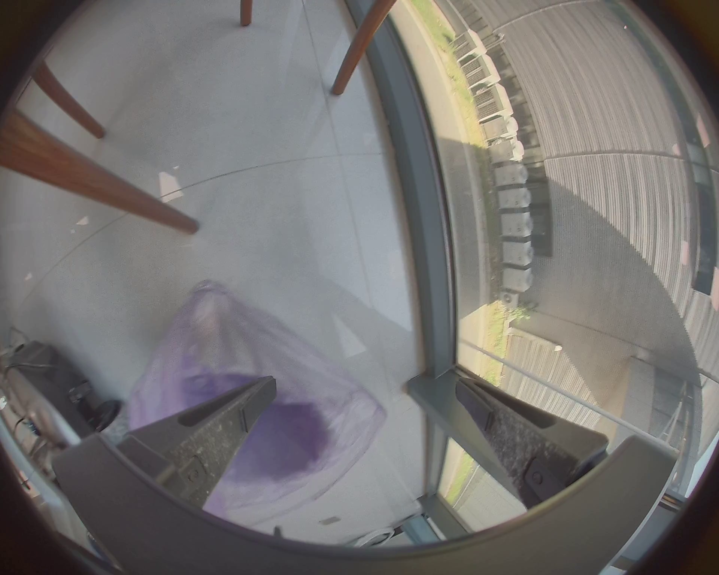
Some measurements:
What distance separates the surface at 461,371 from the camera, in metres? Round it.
0.52 metres.
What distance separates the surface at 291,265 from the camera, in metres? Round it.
0.37 metres.
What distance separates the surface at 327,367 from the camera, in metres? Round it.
0.45 metres.
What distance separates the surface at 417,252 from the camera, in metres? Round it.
0.46 metres.
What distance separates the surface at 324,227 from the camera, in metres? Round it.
0.38 metres.
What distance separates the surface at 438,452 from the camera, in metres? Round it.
0.69 metres.
